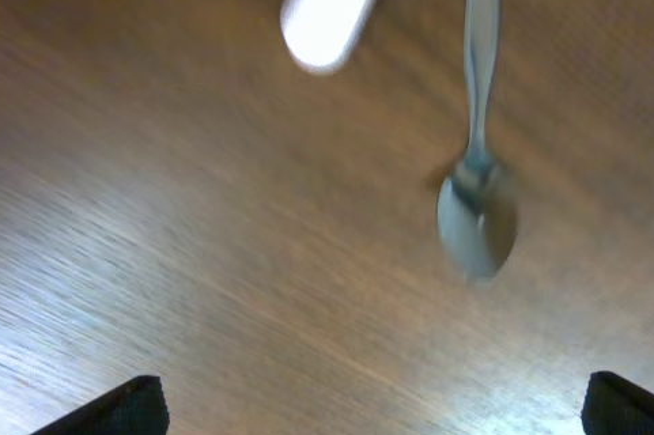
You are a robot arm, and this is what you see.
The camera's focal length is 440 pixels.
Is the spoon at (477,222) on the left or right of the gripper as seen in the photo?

right

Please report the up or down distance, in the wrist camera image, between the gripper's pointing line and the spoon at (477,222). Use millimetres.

up 9

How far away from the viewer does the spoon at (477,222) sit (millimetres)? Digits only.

159

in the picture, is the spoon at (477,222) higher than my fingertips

yes

